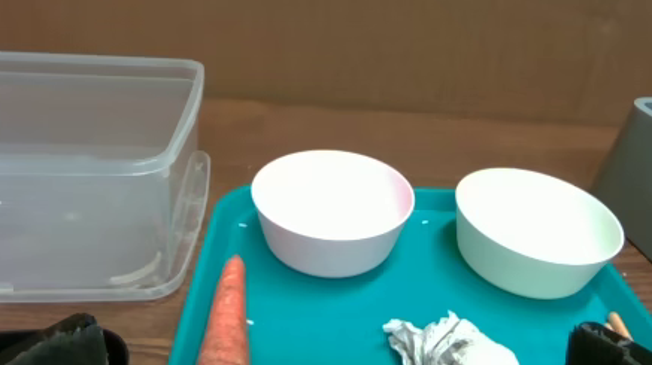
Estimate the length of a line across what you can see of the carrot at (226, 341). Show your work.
Physical size ≈ 2.4 cm
Opposite edges: (203, 341), (248, 341)
Size in the image = 248 - 203 = 45 px
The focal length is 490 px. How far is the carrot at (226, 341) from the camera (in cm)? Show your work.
Depth = focal length * physical size / size in the image = 490 * 2.4 / 45 = 26.1 cm
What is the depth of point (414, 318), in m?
0.319
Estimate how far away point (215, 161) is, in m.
0.475
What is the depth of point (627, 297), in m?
0.336
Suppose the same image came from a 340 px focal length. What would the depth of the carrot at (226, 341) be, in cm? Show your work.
Depth = focal length * physical size / size in the image = 340 * 2.4 / 45 = 18.1 cm
